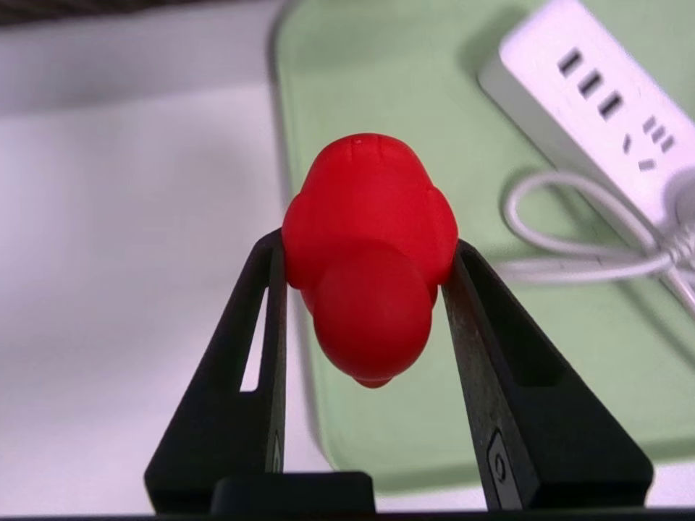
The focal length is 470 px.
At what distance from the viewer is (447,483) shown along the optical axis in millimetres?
245

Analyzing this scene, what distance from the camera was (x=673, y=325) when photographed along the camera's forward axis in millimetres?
253

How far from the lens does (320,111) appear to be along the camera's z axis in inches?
10.01

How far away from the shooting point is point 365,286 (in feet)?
0.360

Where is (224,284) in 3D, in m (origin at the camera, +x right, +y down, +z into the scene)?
(-0.067, 0.013, 0.252)

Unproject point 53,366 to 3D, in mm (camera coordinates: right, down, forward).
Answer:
(-161, 58, 248)

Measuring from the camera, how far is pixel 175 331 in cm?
25.0

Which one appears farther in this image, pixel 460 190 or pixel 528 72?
pixel 460 190

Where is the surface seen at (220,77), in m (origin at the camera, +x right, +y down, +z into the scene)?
(-0.071, -0.102, 0.257)

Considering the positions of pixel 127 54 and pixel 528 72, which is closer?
pixel 528 72

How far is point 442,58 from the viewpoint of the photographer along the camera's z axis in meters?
0.257

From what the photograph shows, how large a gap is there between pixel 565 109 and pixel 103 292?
256mm

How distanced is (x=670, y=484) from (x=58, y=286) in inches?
13.67

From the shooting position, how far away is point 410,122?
255mm

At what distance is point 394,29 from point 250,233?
0.137m

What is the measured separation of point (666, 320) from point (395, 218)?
0.692 ft

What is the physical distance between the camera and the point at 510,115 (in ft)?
0.836

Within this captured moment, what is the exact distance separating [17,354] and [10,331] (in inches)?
0.52

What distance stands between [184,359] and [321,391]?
0.077m

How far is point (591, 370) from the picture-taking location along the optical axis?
0.827 feet
